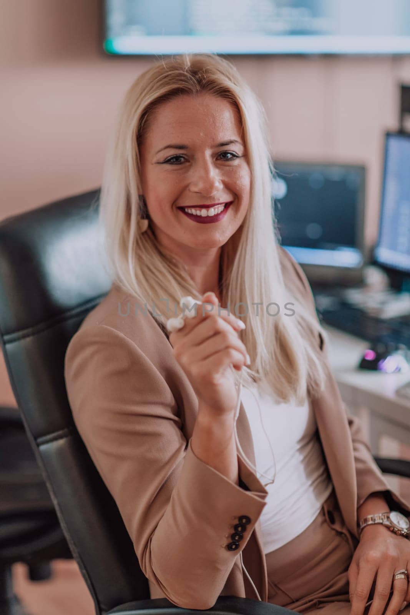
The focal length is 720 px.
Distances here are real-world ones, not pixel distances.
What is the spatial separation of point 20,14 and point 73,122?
327mm

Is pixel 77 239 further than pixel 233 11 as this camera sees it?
No

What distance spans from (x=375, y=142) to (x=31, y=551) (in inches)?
74.8

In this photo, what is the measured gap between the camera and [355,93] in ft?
8.41

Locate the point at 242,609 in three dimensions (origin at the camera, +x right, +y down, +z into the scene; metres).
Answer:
(0.05, 0.41, 0.99)

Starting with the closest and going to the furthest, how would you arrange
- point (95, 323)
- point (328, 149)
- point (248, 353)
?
point (95, 323), point (248, 353), point (328, 149)

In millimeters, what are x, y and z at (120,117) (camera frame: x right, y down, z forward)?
(-142, -318, 1204)

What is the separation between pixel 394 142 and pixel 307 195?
31 cm

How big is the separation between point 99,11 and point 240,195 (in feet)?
3.76

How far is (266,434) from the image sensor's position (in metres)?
1.21

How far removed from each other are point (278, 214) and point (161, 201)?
3.25 feet

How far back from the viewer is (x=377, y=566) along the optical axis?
1.18 meters

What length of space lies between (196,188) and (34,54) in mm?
1129

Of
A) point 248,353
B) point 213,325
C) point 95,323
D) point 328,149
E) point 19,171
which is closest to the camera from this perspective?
point 213,325

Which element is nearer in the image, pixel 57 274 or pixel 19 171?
pixel 57 274

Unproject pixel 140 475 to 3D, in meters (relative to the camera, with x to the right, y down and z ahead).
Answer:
(-0.09, 0.24, 1.01)

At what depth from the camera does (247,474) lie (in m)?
0.97

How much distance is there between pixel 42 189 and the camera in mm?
2174

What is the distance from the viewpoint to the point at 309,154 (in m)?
2.57

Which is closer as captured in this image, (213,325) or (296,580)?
(213,325)

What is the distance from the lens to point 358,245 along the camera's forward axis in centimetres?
206

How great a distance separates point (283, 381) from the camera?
4.22 ft

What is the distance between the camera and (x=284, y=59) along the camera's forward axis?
240 centimetres
